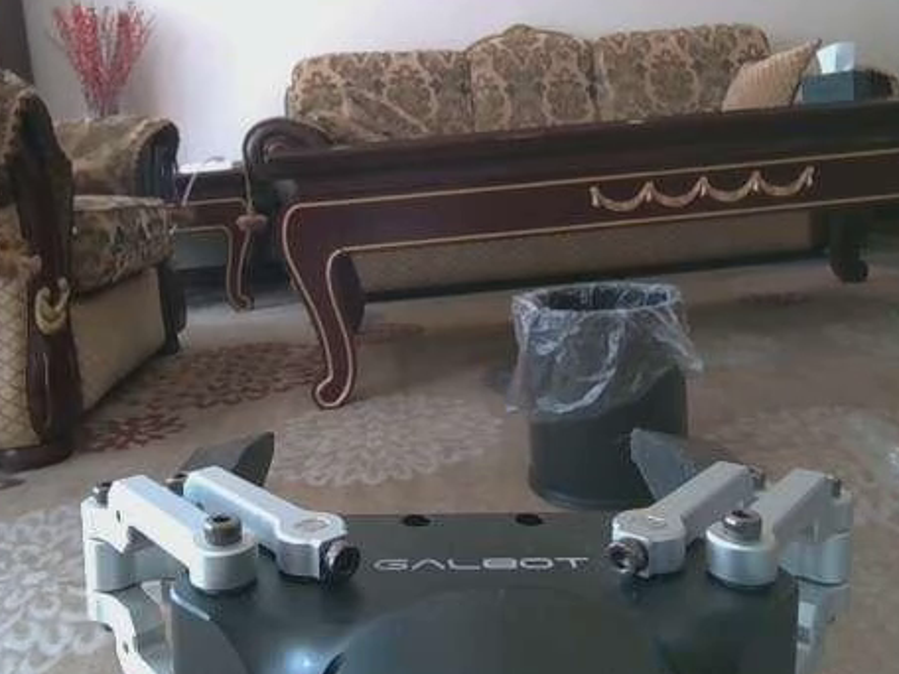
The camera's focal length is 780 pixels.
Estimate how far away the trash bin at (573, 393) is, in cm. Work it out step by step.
True size ≈ 22.0 cm
Edge pixels: (511, 391), (685, 398)
Size in the image = sqrt((685 - 511)^2 + (398 - 391)^2) = 174 px
Depth = focal length * true size / size in the image = 780 * 22.0 / 174 = 98.6 cm
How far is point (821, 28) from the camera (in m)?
3.56
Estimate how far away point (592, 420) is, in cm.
97.3
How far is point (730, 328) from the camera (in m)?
1.89
